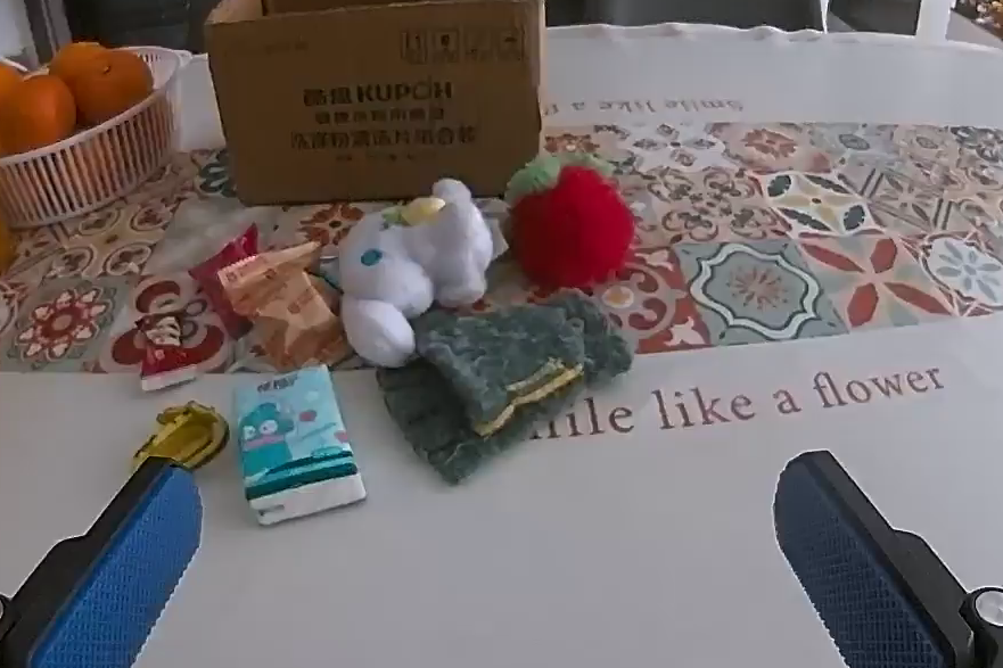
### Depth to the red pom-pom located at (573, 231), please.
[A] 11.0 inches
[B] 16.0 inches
B

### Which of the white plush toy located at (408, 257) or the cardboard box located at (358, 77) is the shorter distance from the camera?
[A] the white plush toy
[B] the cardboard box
A

